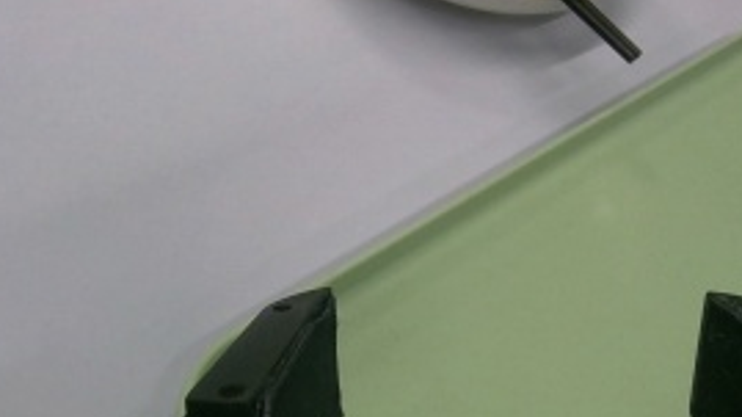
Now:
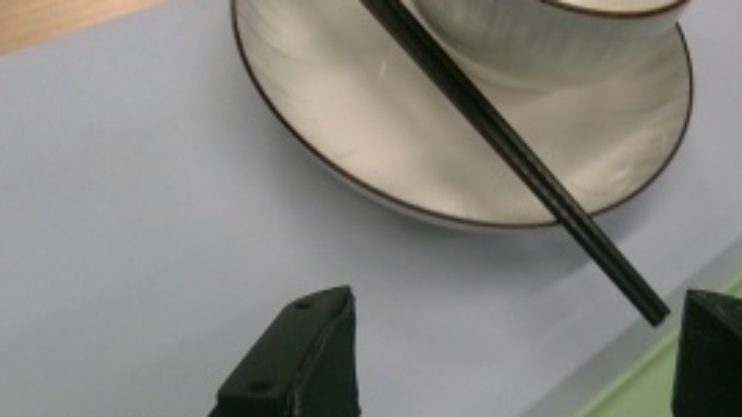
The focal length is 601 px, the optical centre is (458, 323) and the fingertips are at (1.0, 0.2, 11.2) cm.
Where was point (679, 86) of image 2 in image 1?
out of view
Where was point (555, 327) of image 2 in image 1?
[551, 95]
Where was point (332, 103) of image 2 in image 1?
out of view
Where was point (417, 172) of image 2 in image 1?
out of view
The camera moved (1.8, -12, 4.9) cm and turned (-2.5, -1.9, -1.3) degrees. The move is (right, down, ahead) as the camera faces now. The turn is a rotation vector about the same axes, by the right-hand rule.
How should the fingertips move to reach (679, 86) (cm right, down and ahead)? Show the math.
Same point in image 1: out of view, so can't triangulate
Depth ≈ 24.7 cm
Right of the camera = (x − centre x) × depth / focal length = (679 − 458) × 24.7 / 601 = 9.1 cm
Down from the camera = (y − centre y) × depth / focal length = (86 − 323) × 24.7 / 601 = -9.7 cm
From the fingertips = (right, down, depth) − fingertips = (9.1, -9.7, 24.7) − (1.0, 0.2, 11.2) = (8.1, -9.9, 13.5) cm
Between the fingers? no
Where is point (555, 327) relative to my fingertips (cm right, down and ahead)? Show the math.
Same point in image 1: (551, 95)
Lens distortion: small
Without the rotation = (551, 95) rotated by (2.5, 1.9, 1.3) degrees = (579, 65)
Disparity in y = 65 − 327 = -262 px
Pixels from centre = 65 − 323 = -258 px
Depth = (focal length × move down − pixels from centre × move ahead) / disparity = (601 × (-12) − (-258) × 4.9) / (-262) = (-7212 − (-1264.2)) / (-262) = -5947.8 / (-262) = 22.7 cm
Right of the camera = (x − centre x) × depth / focal length = (555 − 458) × 22.7 / 601 = 3.7 cm
Down from the camera = (y − centre y) × depth / focal length = (327 − 323) × 22.7 / 601 = 0.2 cm
From the fingertips = (right, down, depth) − fingertips = (3.7, 0.2, 22.7) − (1.0, 0.2, 11.2) = (2.7, 0.0, 11.5) cm
Between the fingers? no
